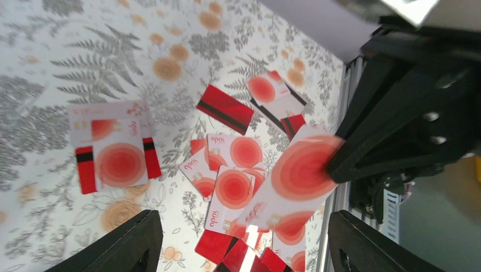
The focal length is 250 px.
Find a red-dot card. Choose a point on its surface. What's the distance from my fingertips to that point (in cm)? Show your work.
Where the fingertips would meet: at (246, 224), depth ≈ 9.5 cm
Red-dot card: at (119, 156), depth ≈ 28.8 cm
Ahead = object depth − fingertip depth = 28.8 − 9.5 = 19.3 cm
Right of the fingertips ≈ -14.6 cm
Down from the fingertips ≈ -1.0 cm
Distance = √(ahead² + right² + down²) = √(19.3² + (-14.6)² + (-1.0)²) = 24.2 cm
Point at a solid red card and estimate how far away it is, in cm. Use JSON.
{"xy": [271, 260], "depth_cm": 31.9}
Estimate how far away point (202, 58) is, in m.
0.406
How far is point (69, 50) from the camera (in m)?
0.314
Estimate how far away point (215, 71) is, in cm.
40.6
